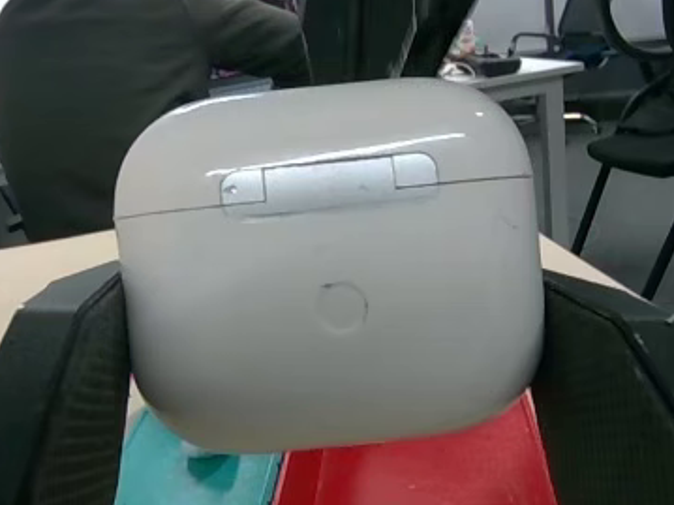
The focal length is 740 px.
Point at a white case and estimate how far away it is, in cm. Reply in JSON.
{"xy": [331, 275], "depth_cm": 8.8}
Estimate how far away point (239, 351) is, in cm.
8.9
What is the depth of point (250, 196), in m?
0.087
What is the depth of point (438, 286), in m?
0.087
